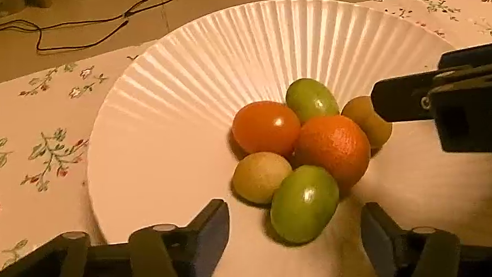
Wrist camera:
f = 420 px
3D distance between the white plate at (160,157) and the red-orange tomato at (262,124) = 53 mm
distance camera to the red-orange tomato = 204 mm
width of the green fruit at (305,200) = 26 mm
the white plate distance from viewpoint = 193 mm
